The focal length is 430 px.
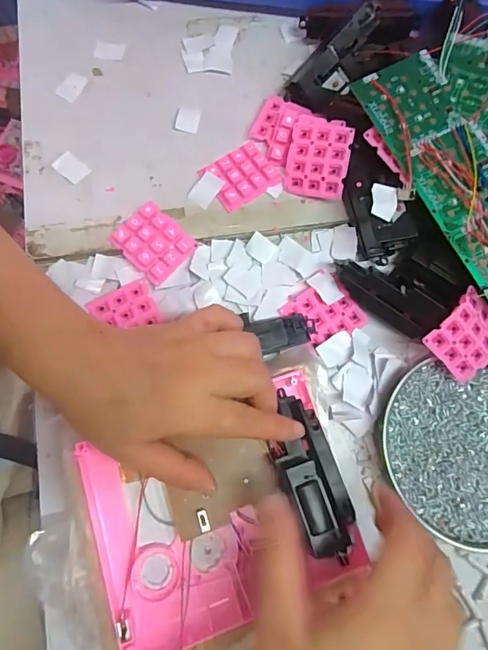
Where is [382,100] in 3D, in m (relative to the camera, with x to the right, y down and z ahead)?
(0.113, -0.184, 0.338)

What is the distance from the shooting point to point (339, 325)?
1.167 ft

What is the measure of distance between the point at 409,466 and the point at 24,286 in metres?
0.30

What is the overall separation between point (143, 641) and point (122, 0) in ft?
1.78

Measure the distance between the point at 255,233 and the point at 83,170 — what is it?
0.16m

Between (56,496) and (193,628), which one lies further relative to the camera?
(56,496)

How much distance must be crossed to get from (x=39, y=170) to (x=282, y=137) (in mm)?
216

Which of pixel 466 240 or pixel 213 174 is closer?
pixel 466 240

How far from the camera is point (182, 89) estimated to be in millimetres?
388

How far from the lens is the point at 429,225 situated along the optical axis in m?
0.34

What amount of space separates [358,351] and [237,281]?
11.3 centimetres

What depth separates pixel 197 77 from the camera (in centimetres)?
39.3

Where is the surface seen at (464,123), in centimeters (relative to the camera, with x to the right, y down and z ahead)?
(17.8, -16.4, 33.9)

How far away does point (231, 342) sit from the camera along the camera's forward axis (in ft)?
0.90

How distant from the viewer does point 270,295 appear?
1.171 ft

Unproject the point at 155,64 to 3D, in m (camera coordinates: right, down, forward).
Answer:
(-0.086, -0.253, 0.390)

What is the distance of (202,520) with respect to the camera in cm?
28.2

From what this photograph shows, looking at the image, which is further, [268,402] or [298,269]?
[298,269]

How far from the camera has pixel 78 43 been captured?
382 millimetres

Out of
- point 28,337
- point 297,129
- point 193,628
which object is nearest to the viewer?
point 28,337

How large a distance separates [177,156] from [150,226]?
0.08 m

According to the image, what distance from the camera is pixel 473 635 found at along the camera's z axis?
33.1cm

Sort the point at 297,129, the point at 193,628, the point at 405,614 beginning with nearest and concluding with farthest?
the point at 405,614 → the point at 193,628 → the point at 297,129
